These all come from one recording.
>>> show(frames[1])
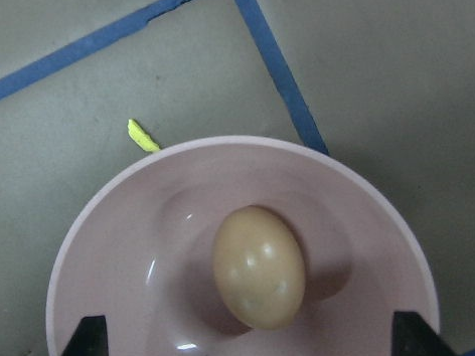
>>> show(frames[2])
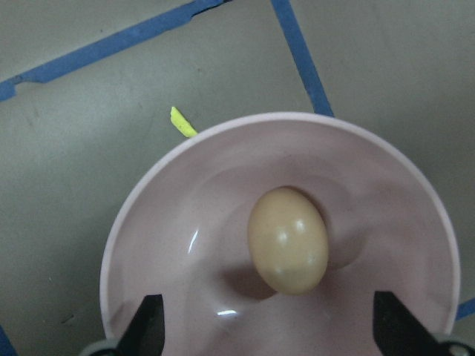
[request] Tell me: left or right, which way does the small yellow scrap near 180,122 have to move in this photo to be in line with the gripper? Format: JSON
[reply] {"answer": "right"}
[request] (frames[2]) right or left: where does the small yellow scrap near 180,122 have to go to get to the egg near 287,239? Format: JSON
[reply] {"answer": "right"}
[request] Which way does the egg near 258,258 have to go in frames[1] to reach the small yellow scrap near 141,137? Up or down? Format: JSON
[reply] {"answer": "up"}
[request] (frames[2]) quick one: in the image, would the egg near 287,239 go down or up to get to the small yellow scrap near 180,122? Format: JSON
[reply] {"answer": "up"}
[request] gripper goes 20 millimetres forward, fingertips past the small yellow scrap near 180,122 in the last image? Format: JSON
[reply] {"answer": false}
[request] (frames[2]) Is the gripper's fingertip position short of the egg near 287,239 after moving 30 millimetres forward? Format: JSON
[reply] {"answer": false}
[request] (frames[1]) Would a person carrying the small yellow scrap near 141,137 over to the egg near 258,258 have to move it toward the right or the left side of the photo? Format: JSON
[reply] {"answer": "right"}
